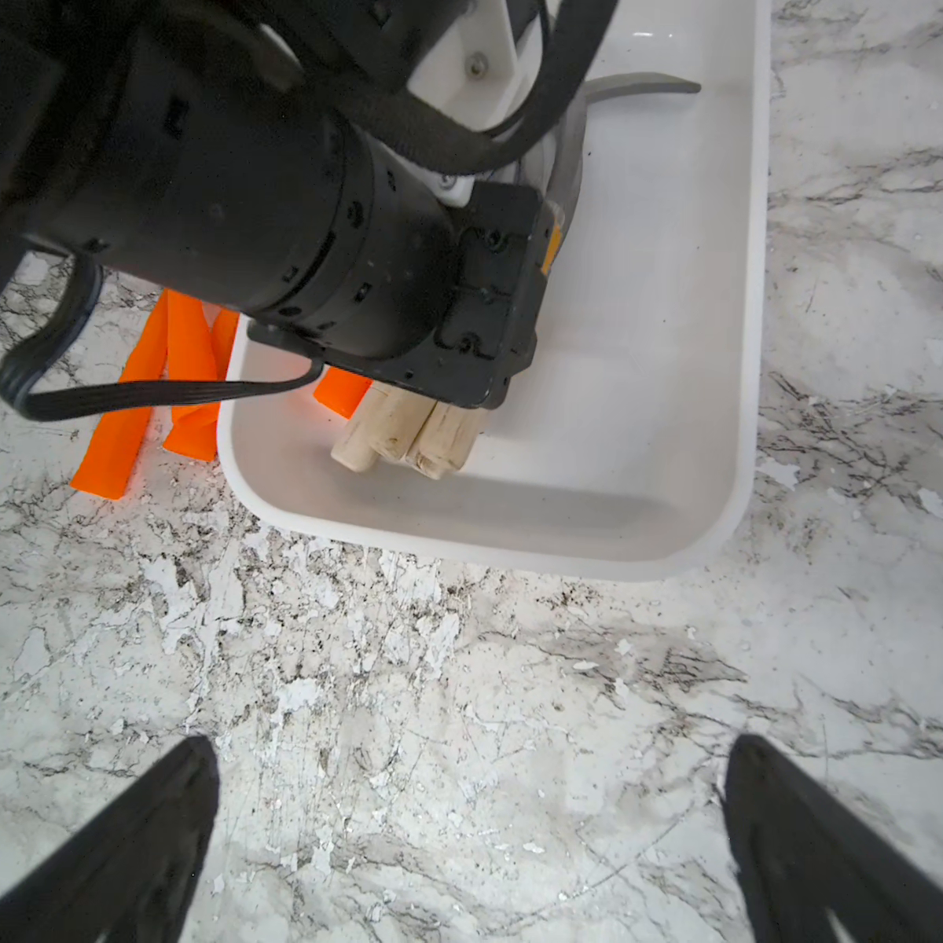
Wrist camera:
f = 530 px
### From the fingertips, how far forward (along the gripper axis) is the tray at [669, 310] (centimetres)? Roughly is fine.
~25 cm

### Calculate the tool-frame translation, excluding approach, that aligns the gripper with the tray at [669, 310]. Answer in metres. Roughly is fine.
right by 0.12 m and up by 0.03 m

